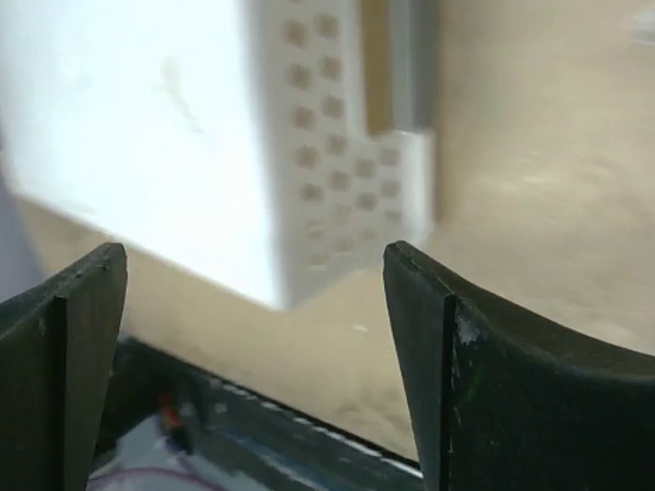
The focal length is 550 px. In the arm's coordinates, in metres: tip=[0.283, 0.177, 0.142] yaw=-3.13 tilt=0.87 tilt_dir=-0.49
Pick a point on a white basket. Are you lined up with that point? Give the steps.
White basket: pixel (157, 0)
Where the gripper would land, going straight down: (481, 123)
Error right in the image ≈ -0.078 m
Error up in the image ≈ 0.053 m
Image right, in the arm's axes = (cos(yaw), sin(yaw)) = (cos(-3.13), sin(-3.13)) = (-1.000, -0.012)
Image up, in the arm's axes = (-sin(yaw), cos(yaw)) = (0.012, -1.000)
Move = error right × image right + error up × image up = -0.078 × (-1.000, -0.012) + 0.053 × (0.012, -1.000) = (0.079, -0.052) m
Target = tip + move = (0.283, 0.177) + (0.079, -0.052) = (0.362, 0.125) m
Length of the move = √(0.079² + (-0.052)²) = 0.095 m
Lined up (within 0.02 m)? 0.095 ≥ 0.02, so no
